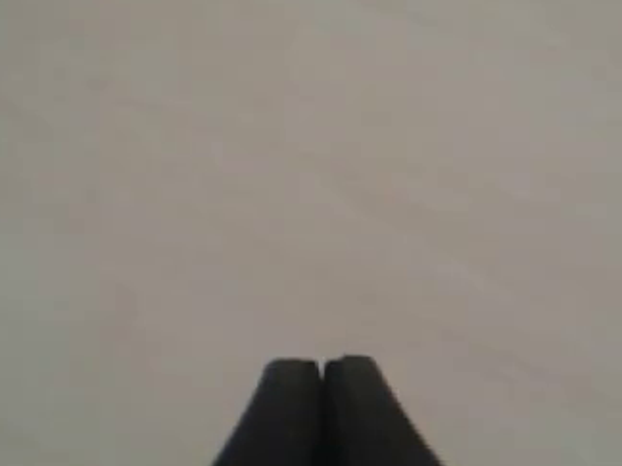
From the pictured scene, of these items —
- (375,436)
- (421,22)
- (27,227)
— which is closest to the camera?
(375,436)

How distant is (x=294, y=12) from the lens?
29.0cm

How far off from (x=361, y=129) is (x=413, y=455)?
20.9 cm

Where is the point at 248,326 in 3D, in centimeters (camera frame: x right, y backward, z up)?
(-2.0, -31.1, -3.1)

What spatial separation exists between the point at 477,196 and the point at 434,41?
0.050 meters

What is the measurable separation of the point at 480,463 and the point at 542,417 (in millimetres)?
25

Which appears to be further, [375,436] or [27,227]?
[27,227]

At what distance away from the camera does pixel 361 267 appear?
0.994ft

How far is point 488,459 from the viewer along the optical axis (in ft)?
1.020

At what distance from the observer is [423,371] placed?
30.8 centimetres

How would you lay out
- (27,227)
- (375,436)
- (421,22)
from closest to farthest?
(375,436) → (421,22) → (27,227)

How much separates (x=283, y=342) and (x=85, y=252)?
0.071 meters

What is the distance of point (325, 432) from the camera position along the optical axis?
0.100 m

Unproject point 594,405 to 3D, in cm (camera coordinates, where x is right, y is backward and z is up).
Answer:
(8.9, -30.4, -5.4)

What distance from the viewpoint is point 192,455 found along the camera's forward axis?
0.322m

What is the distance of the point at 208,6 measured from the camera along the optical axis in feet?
0.959

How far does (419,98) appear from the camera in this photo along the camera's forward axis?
29.1 cm

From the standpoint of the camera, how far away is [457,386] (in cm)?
30.7

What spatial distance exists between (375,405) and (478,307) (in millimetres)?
204

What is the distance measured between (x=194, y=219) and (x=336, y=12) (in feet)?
0.264

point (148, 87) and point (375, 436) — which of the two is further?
point (148, 87)

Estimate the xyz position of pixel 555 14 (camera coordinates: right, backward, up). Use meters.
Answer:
(0.074, -0.282, 0.066)

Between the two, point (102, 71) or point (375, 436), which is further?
point (102, 71)
